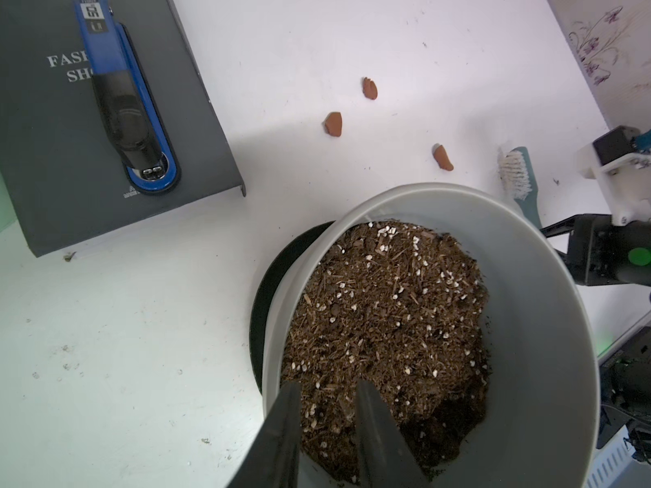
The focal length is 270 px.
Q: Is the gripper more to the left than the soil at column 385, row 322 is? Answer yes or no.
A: Yes.
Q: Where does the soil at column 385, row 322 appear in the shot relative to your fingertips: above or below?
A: Above.
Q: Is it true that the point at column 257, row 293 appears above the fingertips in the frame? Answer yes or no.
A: Yes.
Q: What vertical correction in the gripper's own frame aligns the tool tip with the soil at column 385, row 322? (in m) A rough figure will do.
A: Down by 0.05 m.
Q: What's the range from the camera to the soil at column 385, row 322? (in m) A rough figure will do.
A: 0.20 m.
